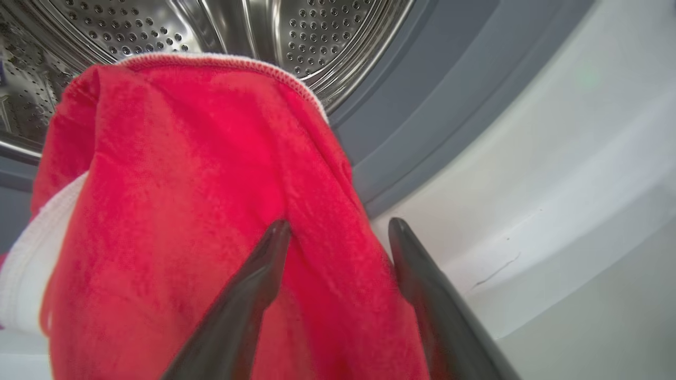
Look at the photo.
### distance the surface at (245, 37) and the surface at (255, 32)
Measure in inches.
I'd say 0.6 inches.

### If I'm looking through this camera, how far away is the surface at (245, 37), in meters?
Depth: 0.340 meters.

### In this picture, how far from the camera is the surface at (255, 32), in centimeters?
I'd say 33.6 centimeters.

